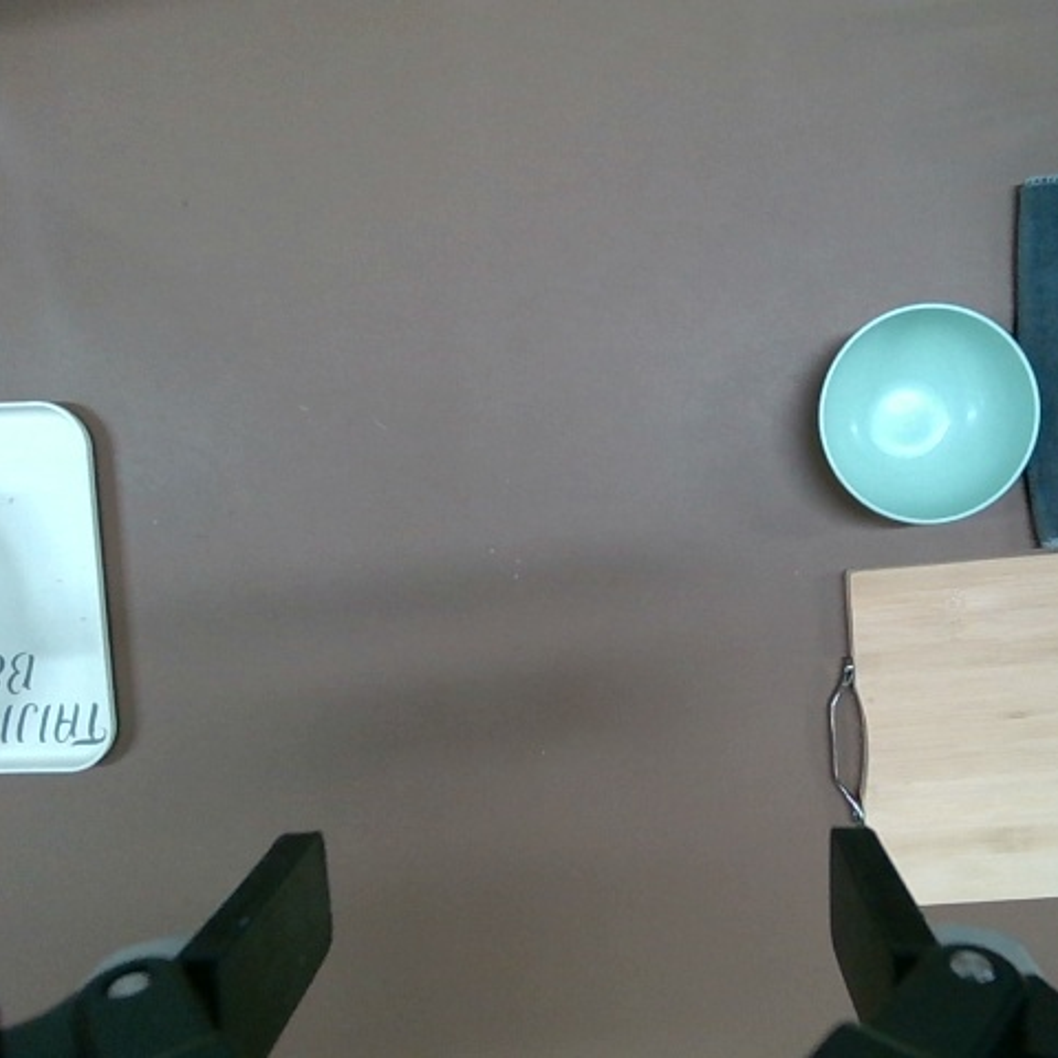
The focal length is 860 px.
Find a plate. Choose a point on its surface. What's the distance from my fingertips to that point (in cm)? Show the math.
Where the fingertips would meet: pixel (581, 843), depth ≈ 16.4 cm
Plate: pixel (18, 616), depth ≈ 60.6 cm
Ahead = object depth − fingertip depth = 60.6 − 16.4 = 44.2 cm
Right of the fingertips ≈ -43.3 cm
Down from the fingertips ≈ 0.0 cm
Distance = √(ahead² + right² + down²) = √(44.2² + (-43.3)² + 0.0²) = 61.9 cm
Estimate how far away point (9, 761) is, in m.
0.614
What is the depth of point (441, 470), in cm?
58.6
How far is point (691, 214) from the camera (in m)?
0.562
